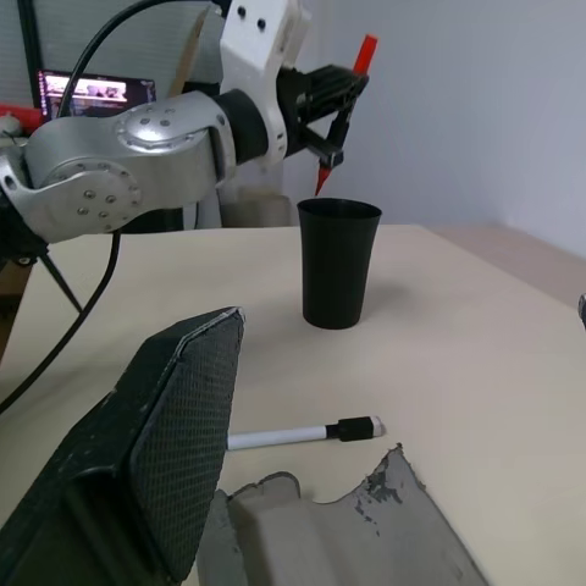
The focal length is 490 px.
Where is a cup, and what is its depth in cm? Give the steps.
Position in the image: (338, 264)
Opposite edges: (302, 263), (369, 263)
Size in the image = 369 - 302 = 67 px
Actual size: about 6.6 cm
Distance from the camera = focal length * actual size / size in the image = 490 * 6.6 / 67 = 48.3 cm
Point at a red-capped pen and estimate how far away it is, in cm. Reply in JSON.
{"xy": [365, 55], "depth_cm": 38.7}
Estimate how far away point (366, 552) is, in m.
0.256
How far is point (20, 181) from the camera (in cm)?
26.3
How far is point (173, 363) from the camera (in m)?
0.070
